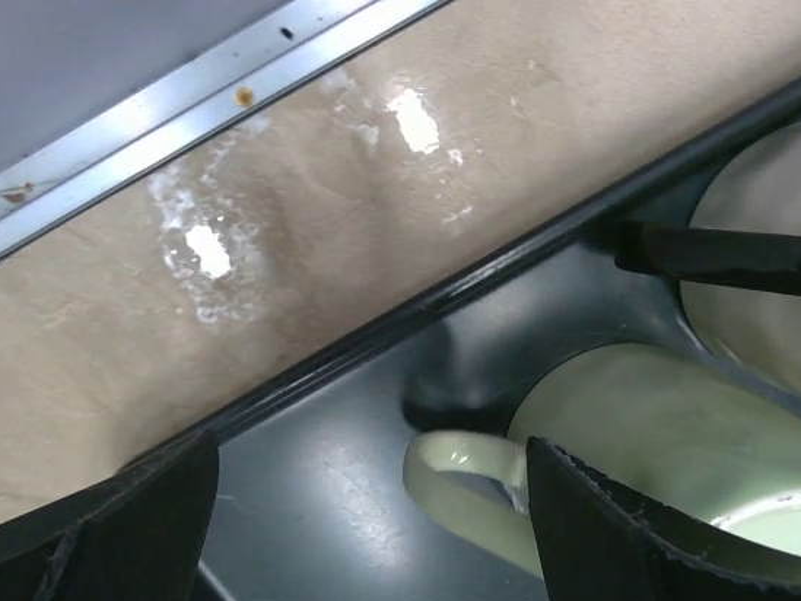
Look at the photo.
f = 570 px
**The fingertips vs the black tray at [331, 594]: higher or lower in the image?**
Higher

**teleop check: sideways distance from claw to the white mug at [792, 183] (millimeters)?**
right: 115

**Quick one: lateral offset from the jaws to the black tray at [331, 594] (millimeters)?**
left: 20

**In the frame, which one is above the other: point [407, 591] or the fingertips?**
The fingertips

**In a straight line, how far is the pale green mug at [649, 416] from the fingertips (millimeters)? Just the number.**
76

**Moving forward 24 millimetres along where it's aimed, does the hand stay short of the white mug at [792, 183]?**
Yes

